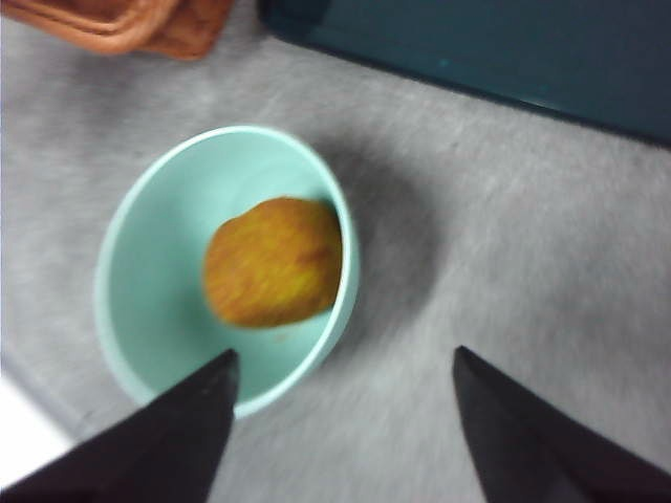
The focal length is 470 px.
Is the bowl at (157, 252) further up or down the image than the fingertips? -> In the image, the bowl at (157, 252) appears further up.
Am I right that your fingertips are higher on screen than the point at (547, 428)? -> Yes.
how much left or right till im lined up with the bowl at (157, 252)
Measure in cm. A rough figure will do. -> 9 centimeters to the left, roughly.
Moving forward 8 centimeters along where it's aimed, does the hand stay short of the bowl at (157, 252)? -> yes
